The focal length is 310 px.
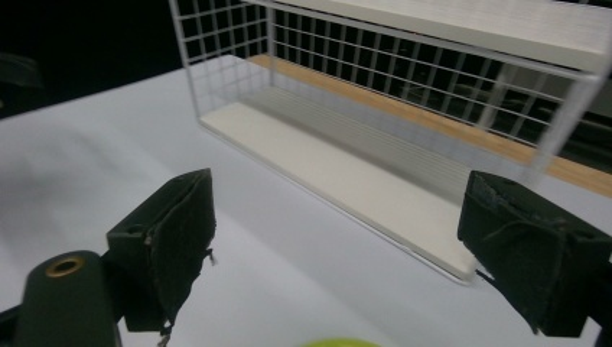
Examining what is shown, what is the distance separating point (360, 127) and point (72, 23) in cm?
68.0

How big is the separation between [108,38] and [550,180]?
90.2cm

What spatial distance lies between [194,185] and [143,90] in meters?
0.559

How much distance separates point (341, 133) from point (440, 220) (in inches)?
7.05

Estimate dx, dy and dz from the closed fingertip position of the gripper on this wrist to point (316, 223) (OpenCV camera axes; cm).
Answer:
(0.4, 4.3, 21.5)

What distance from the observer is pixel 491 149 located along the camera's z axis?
0.451 metres

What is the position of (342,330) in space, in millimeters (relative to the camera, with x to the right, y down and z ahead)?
(30, 121, 242)

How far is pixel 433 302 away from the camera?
26.1 cm

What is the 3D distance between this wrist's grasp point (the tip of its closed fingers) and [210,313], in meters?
0.192

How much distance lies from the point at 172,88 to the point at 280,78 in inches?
7.73

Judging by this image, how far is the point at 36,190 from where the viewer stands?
35.2cm

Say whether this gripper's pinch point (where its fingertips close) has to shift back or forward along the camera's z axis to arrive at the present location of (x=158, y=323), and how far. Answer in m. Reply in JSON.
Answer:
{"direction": "back", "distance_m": 0.044}

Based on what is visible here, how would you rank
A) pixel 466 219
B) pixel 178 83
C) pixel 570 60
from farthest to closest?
pixel 178 83, pixel 570 60, pixel 466 219

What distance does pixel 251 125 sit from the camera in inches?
17.52

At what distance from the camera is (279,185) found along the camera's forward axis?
14.60 inches

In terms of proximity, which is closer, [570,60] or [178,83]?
[570,60]

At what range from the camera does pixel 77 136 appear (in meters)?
0.437

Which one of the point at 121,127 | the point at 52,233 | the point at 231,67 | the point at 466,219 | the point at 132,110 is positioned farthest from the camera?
the point at 231,67

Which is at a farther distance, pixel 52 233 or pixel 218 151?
pixel 218 151

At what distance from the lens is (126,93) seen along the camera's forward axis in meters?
0.547

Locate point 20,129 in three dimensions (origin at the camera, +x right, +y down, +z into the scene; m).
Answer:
(-0.409, -0.065, 0.448)

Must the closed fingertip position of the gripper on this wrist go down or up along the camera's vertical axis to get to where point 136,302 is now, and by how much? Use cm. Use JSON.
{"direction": "down", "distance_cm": 1.9}

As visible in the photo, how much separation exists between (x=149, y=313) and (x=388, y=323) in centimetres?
22.4

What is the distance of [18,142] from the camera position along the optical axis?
0.423 m

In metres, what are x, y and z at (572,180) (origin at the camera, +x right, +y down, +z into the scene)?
(0.342, 0.007, 0.397)

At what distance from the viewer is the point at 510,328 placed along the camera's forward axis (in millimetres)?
245

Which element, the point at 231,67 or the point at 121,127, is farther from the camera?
the point at 231,67
